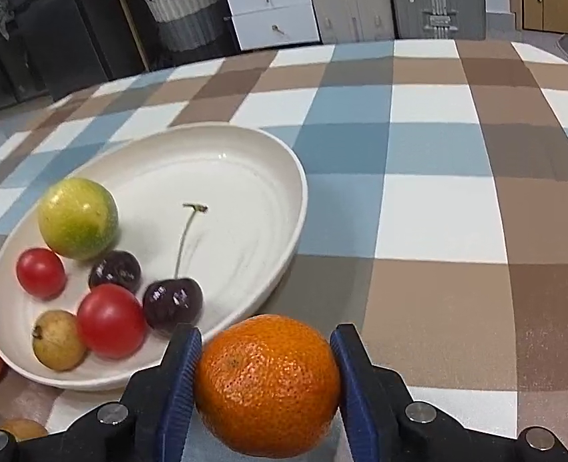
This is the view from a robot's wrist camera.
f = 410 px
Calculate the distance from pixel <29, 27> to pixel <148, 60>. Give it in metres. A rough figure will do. 0.76 m.
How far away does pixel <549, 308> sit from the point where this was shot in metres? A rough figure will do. 0.15 m.
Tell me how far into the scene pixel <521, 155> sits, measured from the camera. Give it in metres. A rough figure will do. 0.22 m.
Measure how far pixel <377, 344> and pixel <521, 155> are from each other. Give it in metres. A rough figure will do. 0.16 m.
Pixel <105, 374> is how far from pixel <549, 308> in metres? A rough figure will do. 0.20 m.
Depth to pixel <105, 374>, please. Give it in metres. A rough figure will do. 0.16 m.
